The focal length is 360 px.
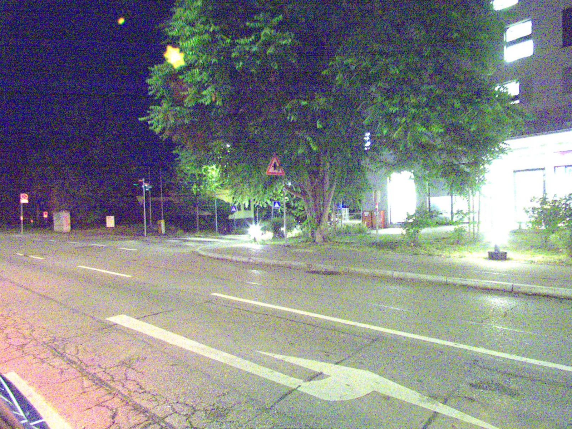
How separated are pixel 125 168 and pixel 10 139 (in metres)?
17.2

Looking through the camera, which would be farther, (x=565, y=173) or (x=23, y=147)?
(x=23, y=147)

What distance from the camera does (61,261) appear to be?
11.4 m

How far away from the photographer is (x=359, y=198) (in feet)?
52.2

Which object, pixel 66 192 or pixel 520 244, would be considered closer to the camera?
pixel 520 244

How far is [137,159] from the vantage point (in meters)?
32.3

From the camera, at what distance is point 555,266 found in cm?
743

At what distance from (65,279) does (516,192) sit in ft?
66.6

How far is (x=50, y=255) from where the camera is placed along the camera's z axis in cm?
1383

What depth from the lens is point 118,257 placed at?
12466mm

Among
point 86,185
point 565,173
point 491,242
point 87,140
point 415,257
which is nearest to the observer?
point 415,257

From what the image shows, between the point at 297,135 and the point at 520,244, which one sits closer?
the point at 297,135

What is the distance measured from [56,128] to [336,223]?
25.8 metres

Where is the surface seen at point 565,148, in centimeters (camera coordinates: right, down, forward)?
(1336, -304, 1688)

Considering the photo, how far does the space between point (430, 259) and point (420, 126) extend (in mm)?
3161

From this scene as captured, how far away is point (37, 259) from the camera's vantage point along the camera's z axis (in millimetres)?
12152

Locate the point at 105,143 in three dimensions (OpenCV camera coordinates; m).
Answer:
(-14.84, -5.72, 29.56)

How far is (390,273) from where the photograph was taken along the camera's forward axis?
7644 mm

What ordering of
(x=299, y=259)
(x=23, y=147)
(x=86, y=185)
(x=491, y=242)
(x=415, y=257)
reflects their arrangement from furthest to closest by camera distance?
(x=23, y=147) > (x=86, y=185) > (x=491, y=242) > (x=299, y=259) > (x=415, y=257)

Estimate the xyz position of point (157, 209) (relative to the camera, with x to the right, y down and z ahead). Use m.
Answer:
(-15.54, -0.57, 43.22)

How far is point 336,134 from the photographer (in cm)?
1013

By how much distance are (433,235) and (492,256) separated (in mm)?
6412

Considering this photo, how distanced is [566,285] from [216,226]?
102ft
